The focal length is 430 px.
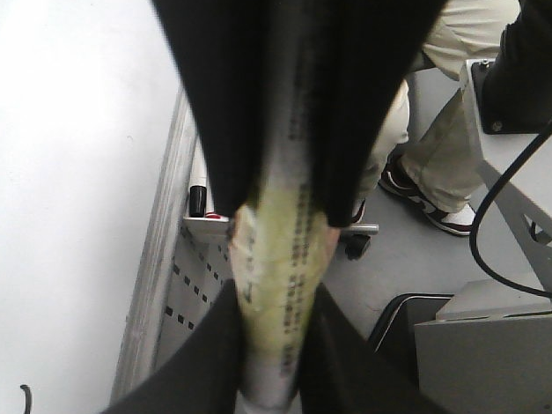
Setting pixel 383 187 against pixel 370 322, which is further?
pixel 383 187

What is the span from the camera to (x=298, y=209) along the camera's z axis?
0.07m

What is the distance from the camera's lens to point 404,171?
1029mm

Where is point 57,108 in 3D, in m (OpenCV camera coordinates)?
(-0.106, -0.048, 0.210)

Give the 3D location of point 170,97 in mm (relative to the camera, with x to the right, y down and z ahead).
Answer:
(-64, -67, 261)

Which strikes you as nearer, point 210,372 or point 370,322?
point 210,372

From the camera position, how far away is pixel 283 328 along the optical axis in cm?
8.8

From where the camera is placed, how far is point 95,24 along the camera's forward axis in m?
0.23

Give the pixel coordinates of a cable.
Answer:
(475, 239)

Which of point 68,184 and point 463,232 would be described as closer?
point 68,184

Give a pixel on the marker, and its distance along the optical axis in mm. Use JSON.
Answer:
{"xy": [283, 261], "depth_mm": 77}

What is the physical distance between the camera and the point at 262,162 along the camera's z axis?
67mm

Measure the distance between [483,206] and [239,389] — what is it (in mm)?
289

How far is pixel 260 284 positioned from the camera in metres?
0.08

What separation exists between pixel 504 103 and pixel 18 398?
0.38 m

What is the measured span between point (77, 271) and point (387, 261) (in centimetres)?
93.5

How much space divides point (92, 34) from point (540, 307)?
56.3 centimetres

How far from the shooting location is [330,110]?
6.0 centimetres

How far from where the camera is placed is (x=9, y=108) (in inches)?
7.67
